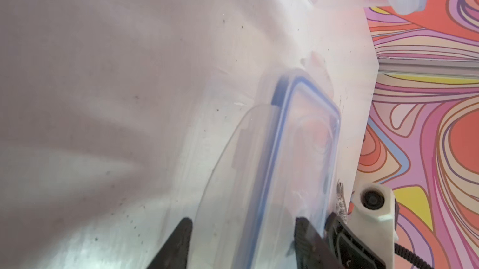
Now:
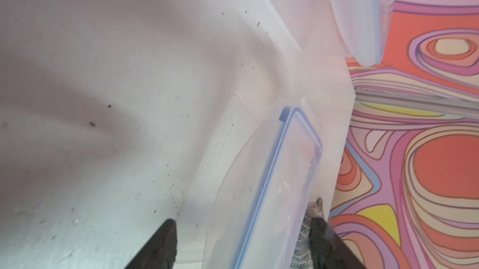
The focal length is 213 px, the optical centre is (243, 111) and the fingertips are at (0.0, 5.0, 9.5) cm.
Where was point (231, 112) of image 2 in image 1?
[214, 94]
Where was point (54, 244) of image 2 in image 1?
out of view
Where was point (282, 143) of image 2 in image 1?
[282, 131]
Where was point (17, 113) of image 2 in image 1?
out of view
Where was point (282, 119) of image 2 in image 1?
[276, 102]
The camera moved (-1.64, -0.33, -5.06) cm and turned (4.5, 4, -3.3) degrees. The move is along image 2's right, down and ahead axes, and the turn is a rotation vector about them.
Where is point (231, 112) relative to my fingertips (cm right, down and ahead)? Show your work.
Match in image 1: (214, 94)
Lens distortion: small
Without the rotation = (214, 94) rotated by (-4.5, -4, 3.3) degrees = (199, 109)
Disparity in x = 199 − 231 = -32 px
Pixels from centre = 199 − 243 = -44 px
Depth = (focal length × move right − pixels from centre × move ahead) / disparity = (213 × (-1.64) − (-44) × (-5.06)) / (-32) = (-349.32 − 222.64) / (-32) = -571.96 / (-32) = 17.9 cm
Right of the camera = (x − centre x) × depth / focal length = (231 − 243) × 17.9 / 213 = -1.0 cm
Down from the camera = (y − centre y) × depth / focal length = (112 − 111) × 17.9 / 213 = 0.1 cm
From the fingertips = (right, down, depth) − fingertips = (-1.0, 0.1, 17.9) − (0.0, 5.0, 9.5) = (-1.0, -4.9, 8.4) cm
Between the fingers? no
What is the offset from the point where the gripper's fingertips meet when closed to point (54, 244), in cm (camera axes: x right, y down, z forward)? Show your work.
Match in image 1: out of view, so can't triangulate
Depth by eye ≈ 9.1 cm
Right of the camera ≈ -8.1 cm
Down from the camera ≈ 5.3 cm
From the fingertips = (right, down, depth) − fingertips = (-8.1, 5.3, 9.1) − (0.0, 5.0, 9.5) = (-8.1, 0.3, -0.4) cm
Between the fingers? no
